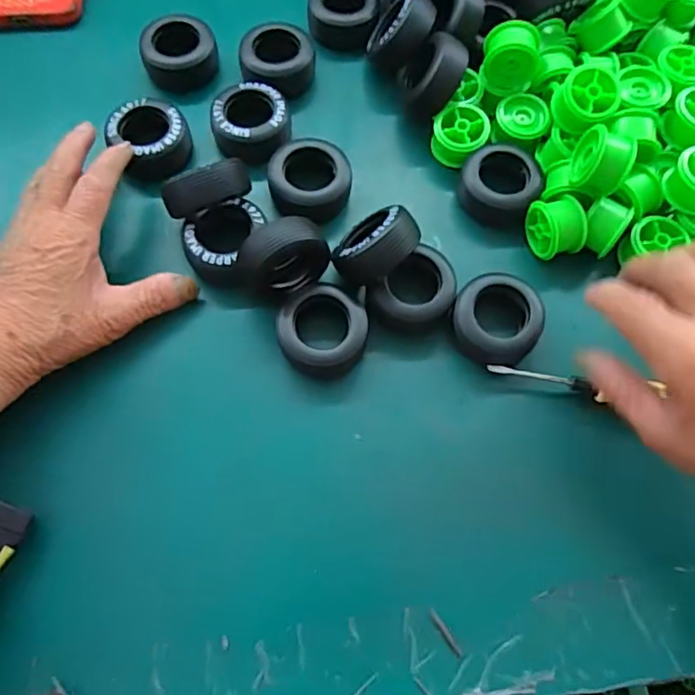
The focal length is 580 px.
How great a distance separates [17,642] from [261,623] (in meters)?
0.111

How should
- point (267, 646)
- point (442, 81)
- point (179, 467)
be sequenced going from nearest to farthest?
point (267, 646) → point (179, 467) → point (442, 81)

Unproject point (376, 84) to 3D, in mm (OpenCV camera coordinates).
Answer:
(20, -184, 407)

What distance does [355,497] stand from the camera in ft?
0.967

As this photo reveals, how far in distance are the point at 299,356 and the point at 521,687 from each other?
0.186 m

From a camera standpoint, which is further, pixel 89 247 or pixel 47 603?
pixel 89 247

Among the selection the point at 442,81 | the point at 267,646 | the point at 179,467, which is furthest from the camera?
the point at 442,81

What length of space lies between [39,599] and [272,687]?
0.383 ft

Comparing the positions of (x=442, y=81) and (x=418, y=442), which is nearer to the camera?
(x=418, y=442)

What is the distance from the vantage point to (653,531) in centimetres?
29.5

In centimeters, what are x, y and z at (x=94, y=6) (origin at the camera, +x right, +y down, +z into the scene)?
(-19.1, -25.8, 44.1)

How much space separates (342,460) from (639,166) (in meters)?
0.241

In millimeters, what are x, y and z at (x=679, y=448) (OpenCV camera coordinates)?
(139, 42, 244)

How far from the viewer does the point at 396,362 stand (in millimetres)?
331

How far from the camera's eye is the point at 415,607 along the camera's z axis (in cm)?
27.7

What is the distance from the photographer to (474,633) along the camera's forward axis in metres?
0.273

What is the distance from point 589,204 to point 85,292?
0.283 meters

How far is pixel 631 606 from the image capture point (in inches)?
11.03

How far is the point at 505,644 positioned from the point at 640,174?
10.47 inches

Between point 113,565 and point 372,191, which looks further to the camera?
point 372,191

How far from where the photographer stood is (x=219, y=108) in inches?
14.21

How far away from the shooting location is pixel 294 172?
353mm

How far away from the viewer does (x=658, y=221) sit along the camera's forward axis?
0.338 meters
